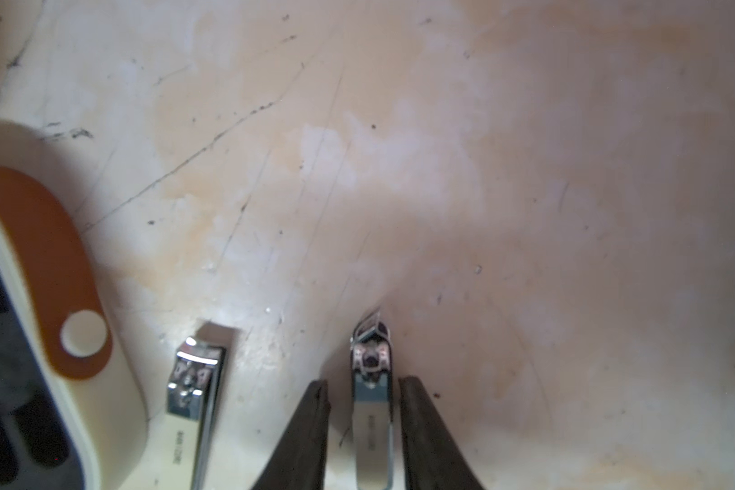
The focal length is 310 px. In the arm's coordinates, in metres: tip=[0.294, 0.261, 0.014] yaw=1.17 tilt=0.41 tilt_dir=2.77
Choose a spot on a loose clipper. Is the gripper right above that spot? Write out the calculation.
Loose clipper: pixel (372, 429)
Spot straight below the gripper: (360, 408)
Gap right in the image: about 0.004 m
Gap up in the image: about -0.004 m
Image right, in the arm's axes = (cos(yaw), sin(yaw)) = (cos(1.17), sin(1.17)) = (0.390, 0.921)
Image up, in the arm's axes = (-sin(yaw), cos(yaw)) = (-0.921, 0.390)
Move = gap right * image right + gap up * image up = 0.004 * (0.390, 0.921) + (-0.004) * (-0.921, 0.390) = (0.005, 0.002) m
New position = tip + move = (0.294, 0.261) + (0.005, 0.002) = (0.299, 0.263) m
Distance to move = sqrt(0.005^2 + 0.002^2) = 0.005 m
Lined up (within 0.02 m)? 0.005 < 0.02, so yes
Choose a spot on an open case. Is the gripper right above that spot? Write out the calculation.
Open case: pixel (121, 417)
Spot straight below the gripper: (360, 408)
Gap right in the image: about -0.070 m
Gap up in the image: about 0.000 m
Image right, in the arm's axes = (cos(yaw), sin(yaw)) = (cos(1.17), sin(1.17)) = (0.390, 0.921)
Image up, in the arm's axes = (-sin(yaw), cos(yaw)) = (-0.921, 0.390)
Move = gap right * image right + gap up * image up = -0.070 * (0.390, 0.921) + 0.000 * (-0.921, 0.390) = (-0.027, -0.064) m
New position = tip + move = (0.294, 0.261) + (-0.027, -0.064) = (0.267, 0.197) m
Distance to move = sqrt((-0.027)^2 + (-0.064)^2) = 0.069 m
Lined up (within 0.02 m)? 0.069 >= 0.02, so no
